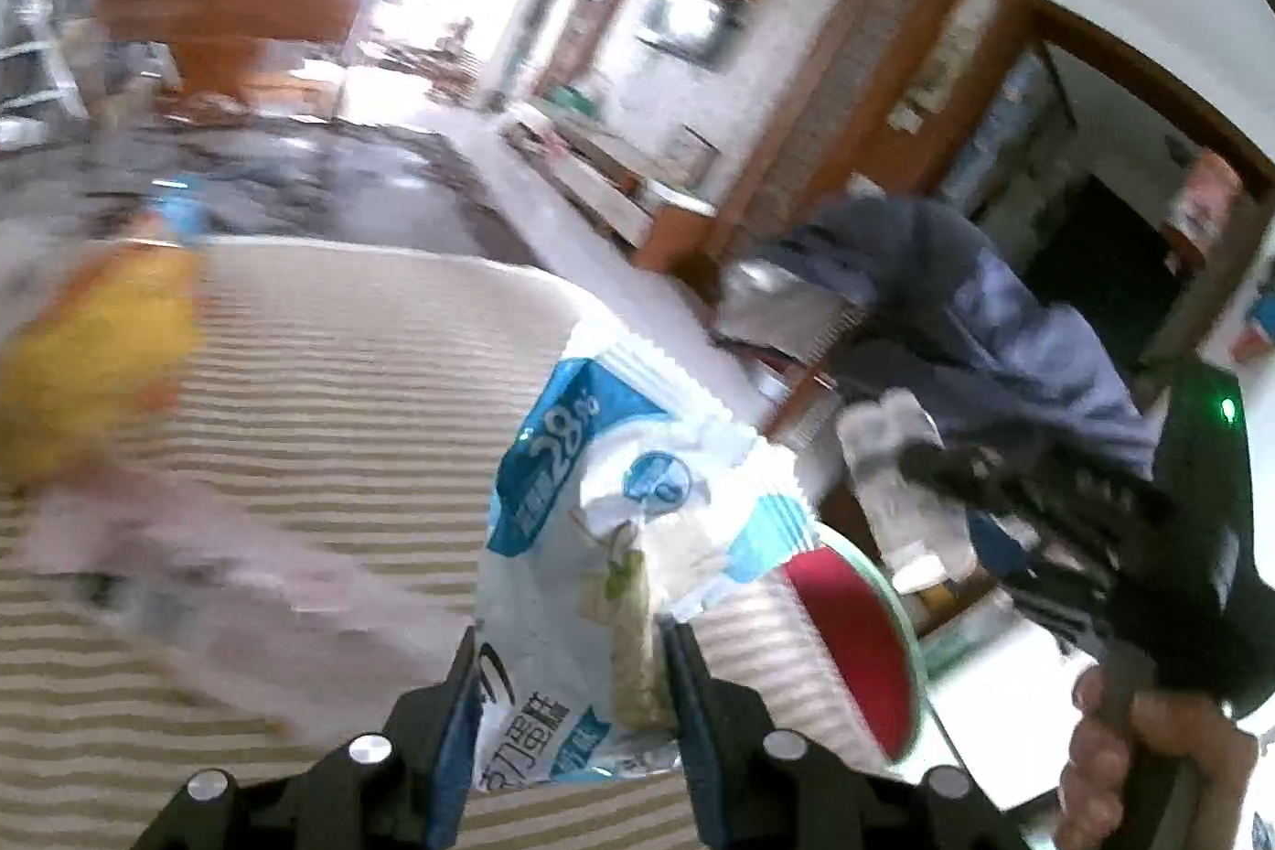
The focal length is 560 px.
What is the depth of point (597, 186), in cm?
256.2
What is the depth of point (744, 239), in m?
2.288
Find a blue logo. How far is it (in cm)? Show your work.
Position in the image: (656, 480)
Opposite edges: (633, 462), (683, 502)
Span in pixels = √((683 - 633)² + (502 - 462)²) = 64 px
Physical span ≈ 1.1 cm
Distance = focal length · physical span / span in pixels = 560 · 1.1 / 64 = 9.6 cm
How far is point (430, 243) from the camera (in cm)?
38.8
